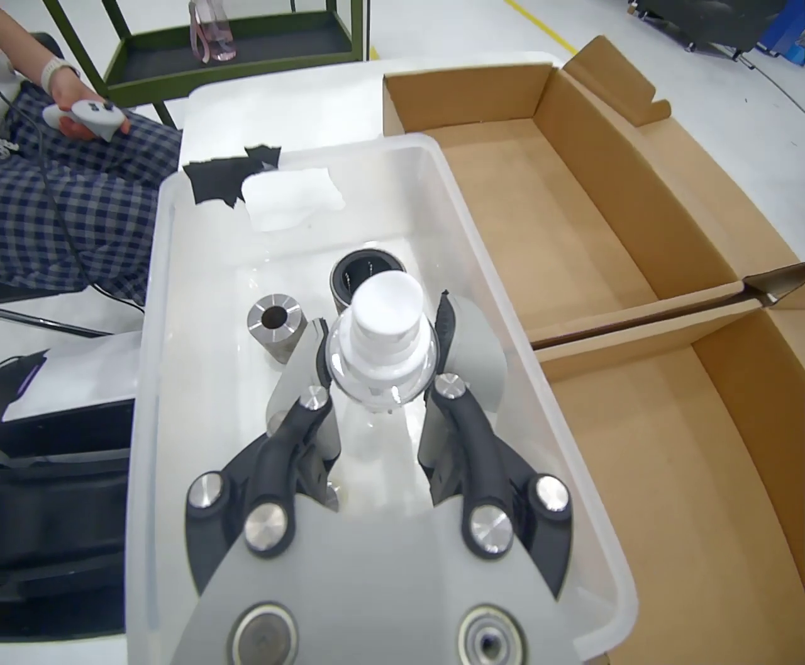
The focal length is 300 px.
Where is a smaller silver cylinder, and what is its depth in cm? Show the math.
Pixel: (275, 322)
Edge pixels: (260, 343), (299, 305)
Apparent size = sqrt((299 - 260)^2 + (343 - 305)^2) = 54 px
Physical size ≈ 3.7 cm
Distance from the camera = focal length * physical size / apparent size = 300 * 3.7 / 54 = 20.6 cm
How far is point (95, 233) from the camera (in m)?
0.403
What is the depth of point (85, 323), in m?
0.750
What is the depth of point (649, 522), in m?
0.196
